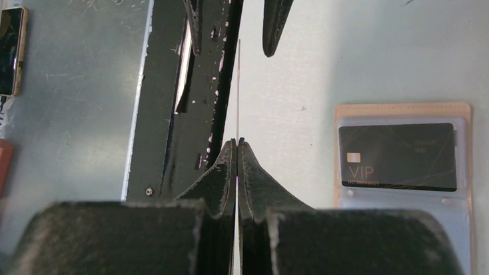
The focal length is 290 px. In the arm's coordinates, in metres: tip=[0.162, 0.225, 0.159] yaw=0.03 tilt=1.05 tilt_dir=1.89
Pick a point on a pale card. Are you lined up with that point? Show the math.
Pale card: at (238, 88)
Going straight down, the gripper lands at: (305, 143)
Offset right in the image ≈ -0.075 m
Offset up in the image ≈ 0.061 m
Image right, in the arm's axes = (cos(yaw), sin(yaw)) = (cos(0.03), sin(0.03)) = (1.000, 0.030)
Image up, in the arm's axes = (-sin(yaw), cos(yaw)) = (-0.030, 1.000)
Move = offset right * image right + offset up * image up = -0.075 * (1.000, 0.030) + 0.061 * (-0.030, 1.000) = (-0.077, 0.059) m
New position = tip + move = (0.162, 0.225) + (-0.077, 0.059) = (0.085, 0.284) m
Length of the move = sqrt((-0.077)^2 + 0.059^2) = 0.097 m
Lined up (within 0.02 m)? 0.097 >= 0.02, so no
